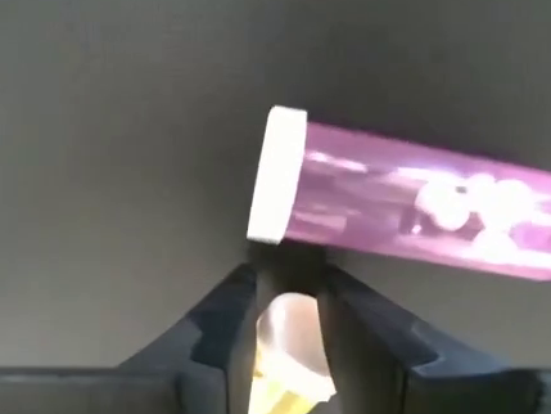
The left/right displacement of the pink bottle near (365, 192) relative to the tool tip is 1.3 centimeters right.
